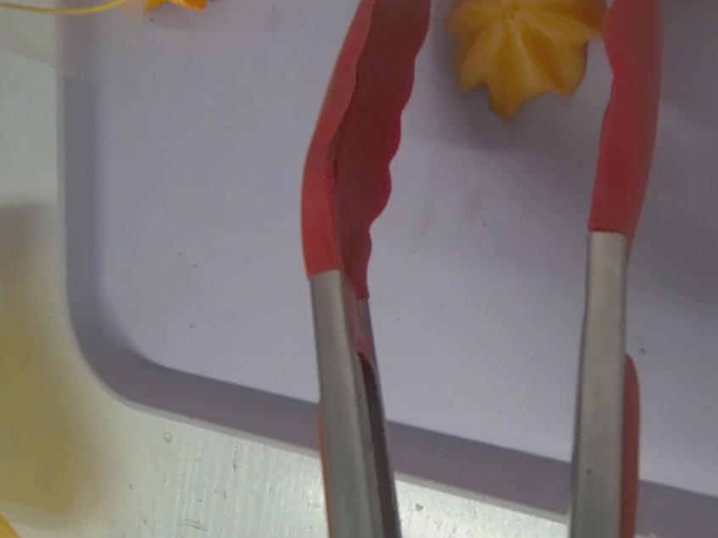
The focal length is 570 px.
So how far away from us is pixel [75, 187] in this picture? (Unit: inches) 8.5
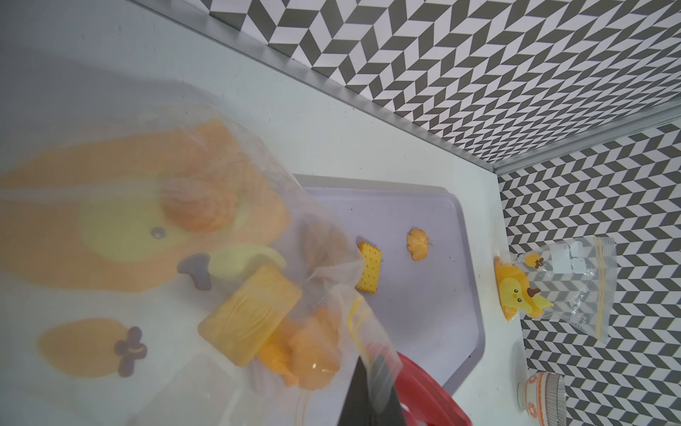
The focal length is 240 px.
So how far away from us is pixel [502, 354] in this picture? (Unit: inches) 20.5
